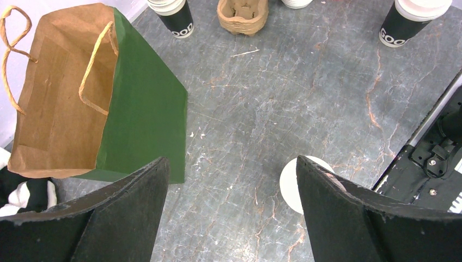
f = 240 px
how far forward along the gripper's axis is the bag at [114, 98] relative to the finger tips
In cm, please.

Depth-wise, along the approach, the bag at [114, 98] lies in front of the fingers by 11.9 centimeters.

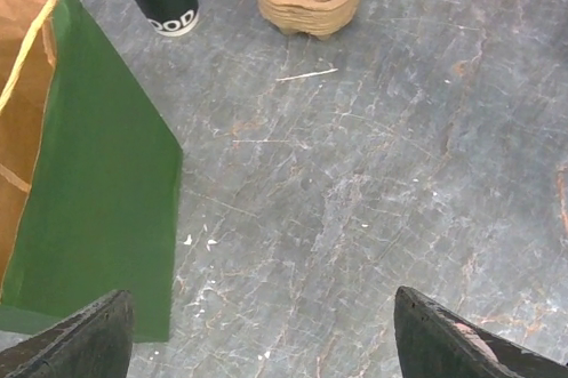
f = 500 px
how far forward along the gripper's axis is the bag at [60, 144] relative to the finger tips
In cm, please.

Depth-wise, along the approach, the bag at [60, 144] lies in front of the fingers by 14.0 centimeters.

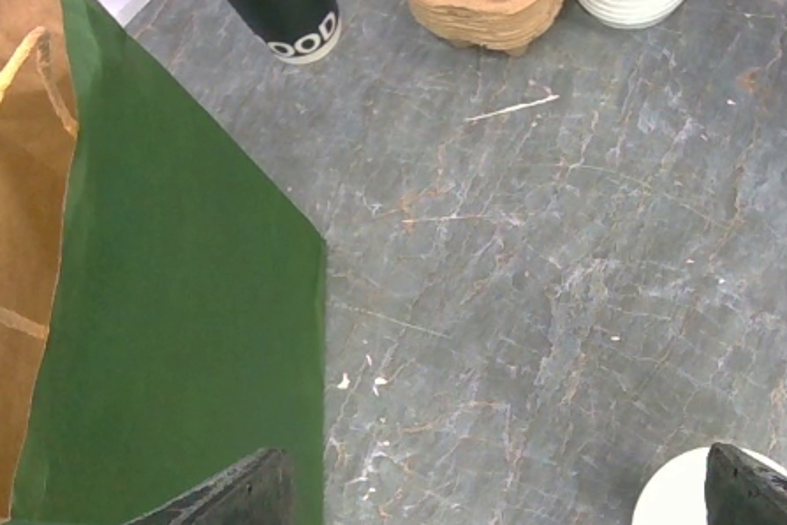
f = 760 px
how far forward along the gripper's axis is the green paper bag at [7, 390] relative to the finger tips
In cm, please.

Depth-wise, along the approach, the green paper bag at [7, 390] lies in front of the fingers by 15.4 centimeters.

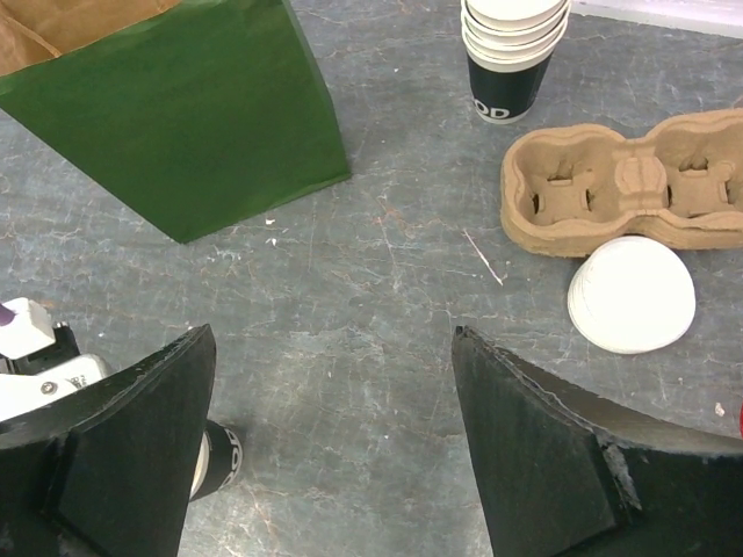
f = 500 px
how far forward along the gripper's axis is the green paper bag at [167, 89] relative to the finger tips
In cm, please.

Depth-wise, along the approach, the green paper bag at [167, 89] lies in front of the fingers by 25.8 centimeters.

